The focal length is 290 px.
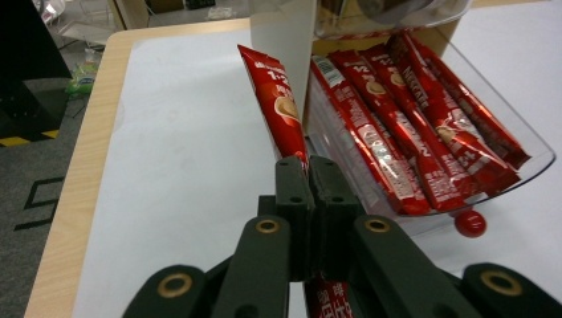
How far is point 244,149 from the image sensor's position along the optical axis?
261 millimetres

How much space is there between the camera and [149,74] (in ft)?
1.10

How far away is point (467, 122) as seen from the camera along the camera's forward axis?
20.3 cm

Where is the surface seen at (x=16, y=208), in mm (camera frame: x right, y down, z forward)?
(-869, 162, 937)

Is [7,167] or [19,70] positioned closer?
[7,167]

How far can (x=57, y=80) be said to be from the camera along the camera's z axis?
134.8 centimetres

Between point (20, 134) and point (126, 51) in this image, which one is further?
point (20, 134)

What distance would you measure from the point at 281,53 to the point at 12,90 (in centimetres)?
140.0

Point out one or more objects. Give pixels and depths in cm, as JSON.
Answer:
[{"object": "small red ball", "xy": [469, 223], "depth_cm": 17.5}, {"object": "sachet", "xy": [279, 110], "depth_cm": 13.0}]

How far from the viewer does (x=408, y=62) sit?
0.23 metres

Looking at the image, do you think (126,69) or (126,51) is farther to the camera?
(126,51)

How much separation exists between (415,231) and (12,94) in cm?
152.4

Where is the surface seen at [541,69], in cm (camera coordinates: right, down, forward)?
(32.3, -11.1, 35.4)

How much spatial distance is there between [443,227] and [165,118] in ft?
0.87

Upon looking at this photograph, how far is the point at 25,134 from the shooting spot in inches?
44.67

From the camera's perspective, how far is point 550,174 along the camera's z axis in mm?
249

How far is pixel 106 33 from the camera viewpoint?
5.076ft

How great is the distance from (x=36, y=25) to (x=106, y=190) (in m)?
1.27
